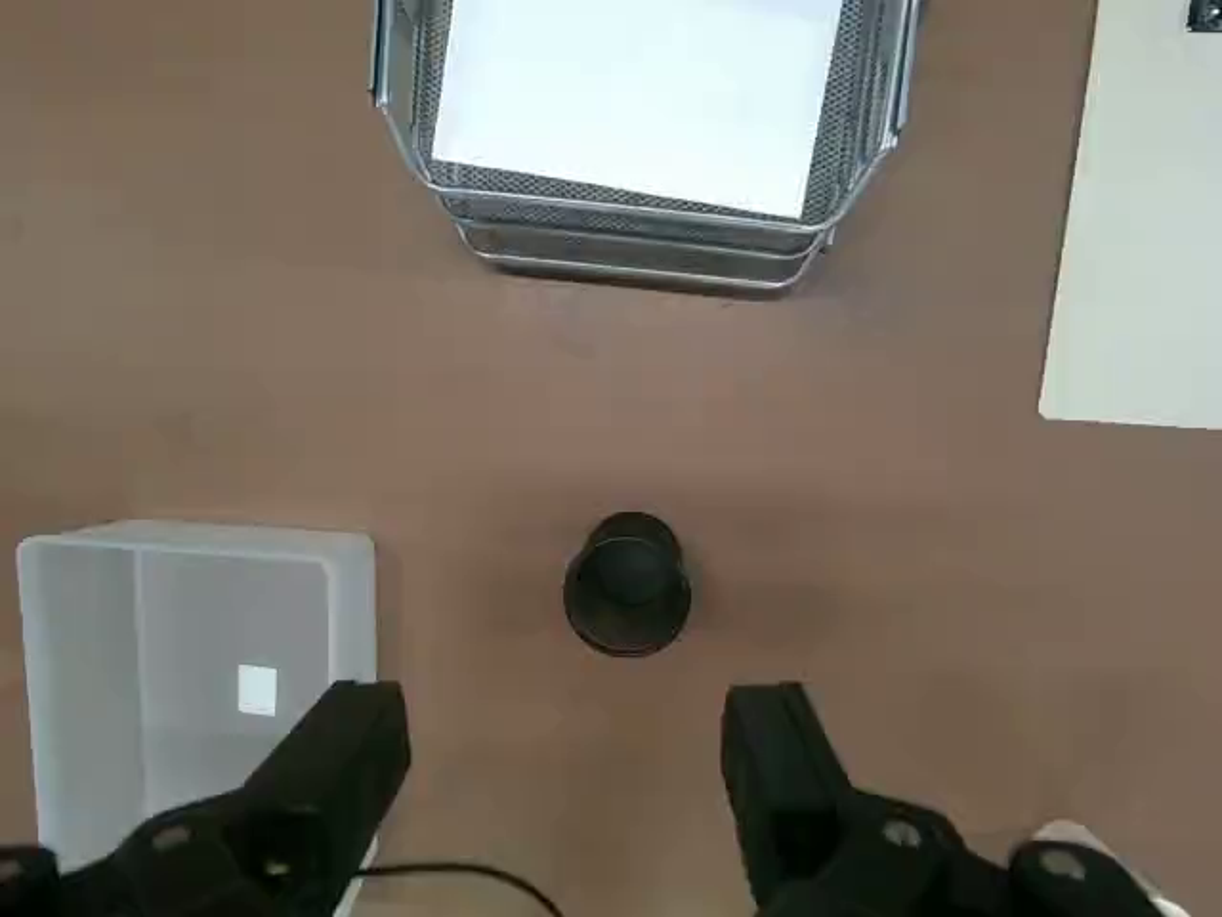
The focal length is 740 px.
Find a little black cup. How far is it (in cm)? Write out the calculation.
Pixel: (627, 583)
Endpoints: (628, 512), (628, 656)
Size in the image = 656 - 512 = 144 px
Actual size: about 11.3 cm
Distance from the camera = focal length * actual size / size in the image = 740 * 11.3 / 144 = 58.1 cm
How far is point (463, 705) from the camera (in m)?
0.642
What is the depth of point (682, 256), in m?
0.503
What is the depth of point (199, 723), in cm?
66.0
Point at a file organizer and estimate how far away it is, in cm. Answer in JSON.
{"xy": [631, 239], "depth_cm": 47.1}
